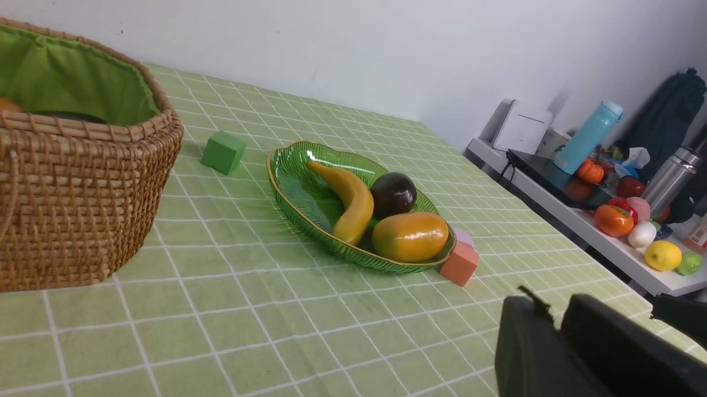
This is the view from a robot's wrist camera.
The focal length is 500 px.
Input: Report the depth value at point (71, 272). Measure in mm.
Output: 341
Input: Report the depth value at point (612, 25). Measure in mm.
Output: 1242
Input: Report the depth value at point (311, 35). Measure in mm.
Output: 818
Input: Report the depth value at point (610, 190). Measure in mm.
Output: 1287
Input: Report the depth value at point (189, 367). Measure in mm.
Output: 334
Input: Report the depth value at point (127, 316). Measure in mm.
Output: 348
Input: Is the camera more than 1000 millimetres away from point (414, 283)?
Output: no
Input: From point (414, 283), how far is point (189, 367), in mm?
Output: 272
